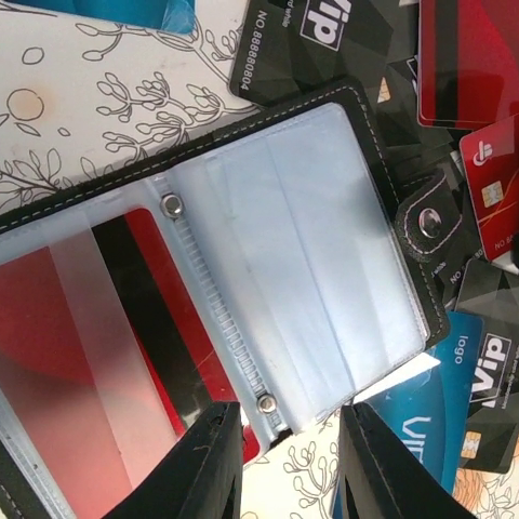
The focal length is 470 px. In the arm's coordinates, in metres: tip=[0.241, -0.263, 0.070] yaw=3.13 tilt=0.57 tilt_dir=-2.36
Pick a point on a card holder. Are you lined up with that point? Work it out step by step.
Card holder: pixel (200, 281)
Where the gripper would land: (222, 365)
Offset right in the picture ≈ -0.005 m
Offset up in the picture ≈ 0.026 m
Picture right, in the arm's axes = (cos(yaw), sin(yaw)) = (cos(3.13), sin(3.13)) = (-1.000, 0.012)
Picture up, in the arm's axes = (-sin(yaw), cos(yaw)) = (-0.012, -1.000)
Move = offset right * picture right + offset up * picture up = -0.005 * (-1.000, 0.012) + 0.026 * (-0.012, -1.000) = (0.005, -0.026) m
Goal = tip + move = (0.241, -0.263) + (0.005, -0.026) = (0.246, -0.289) m
Length of the move = sqrt(0.005^2 + (-0.026)^2) = 0.026 m
Lined up (within 0.02 m)? 0.026 >= 0.02, so no
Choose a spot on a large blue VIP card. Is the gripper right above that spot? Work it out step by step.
Large blue VIP card: pixel (421, 406)
Where the gripper would land: (222, 365)
Offset right in the picture ≈ 0.082 m
Offset up in the picture ≈ -0.028 m
Picture right, in the arm's axes = (cos(yaw), sin(yaw)) = (cos(3.13), sin(3.13)) = (-1.000, 0.012)
Picture up, in the arm's axes = (-sin(yaw), cos(yaw)) = (-0.012, -1.000)
Move = offset right * picture right + offset up * picture up = 0.082 * (-1.000, 0.012) + (-0.028) * (-0.012, -1.000) = (-0.082, 0.029) m
Goal = tip + move = (0.241, -0.263) + (-0.082, 0.029) = (0.159, -0.234) m
Length of the move = sqrt((-0.082)^2 + 0.029^2) = 0.087 m
Lined up (within 0.02 m)? 0.087 >= 0.02, so no
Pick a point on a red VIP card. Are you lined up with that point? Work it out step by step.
Red VIP card: pixel (496, 145)
Where the gripper would land: (222, 365)
Offset right in the picture ≈ 0.118 m
Offset up in the picture ≈ 0.075 m
Picture right, in the arm's axes = (cos(yaw), sin(yaw)) = (cos(3.13), sin(3.13)) = (-1.000, 0.012)
Picture up, in the arm's axes = (-sin(yaw), cos(yaw)) = (-0.012, -1.000)
Move = offset right * picture right + offset up * picture up = 0.118 * (-1.000, 0.012) + 0.075 * (-0.012, -1.000) = (-0.119, -0.074) m
Goal = tip + move = (0.241, -0.263) + (-0.119, -0.074) = (0.122, -0.337) m
Length of the move = sqrt((-0.119)^2 + (-0.074)^2) = 0.140 m
Lined up (within 0.02 m)? 0.140 >= 0.02, so no
